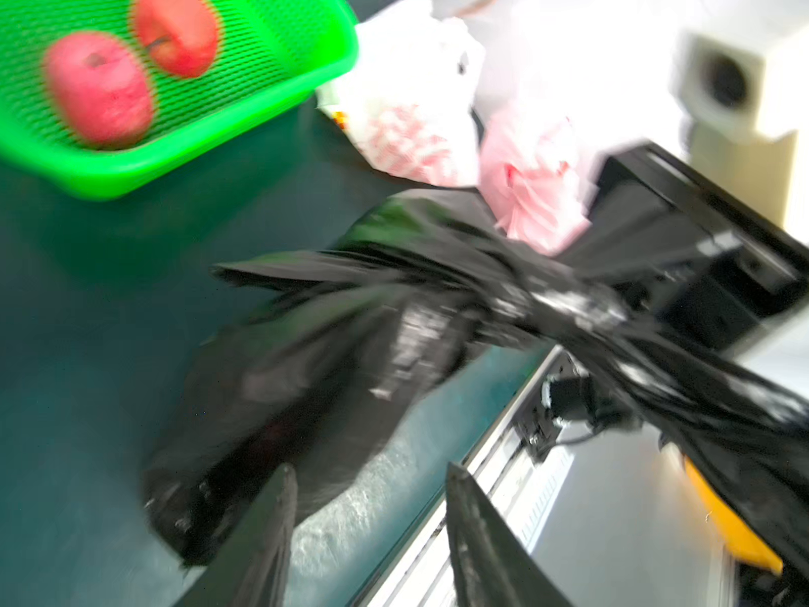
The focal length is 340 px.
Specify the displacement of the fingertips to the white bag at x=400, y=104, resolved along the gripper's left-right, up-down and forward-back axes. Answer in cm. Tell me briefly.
3.4 centimeters to the right, 9.6 centimeters up and 42.9 centimeters forward in the hand's frame.
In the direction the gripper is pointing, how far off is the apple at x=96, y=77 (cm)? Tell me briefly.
The apple at x=96, y=77 is 23.6 centimeters ahead.
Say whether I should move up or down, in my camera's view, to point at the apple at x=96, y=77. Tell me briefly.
Go up.
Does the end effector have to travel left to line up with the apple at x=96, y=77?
Yes.
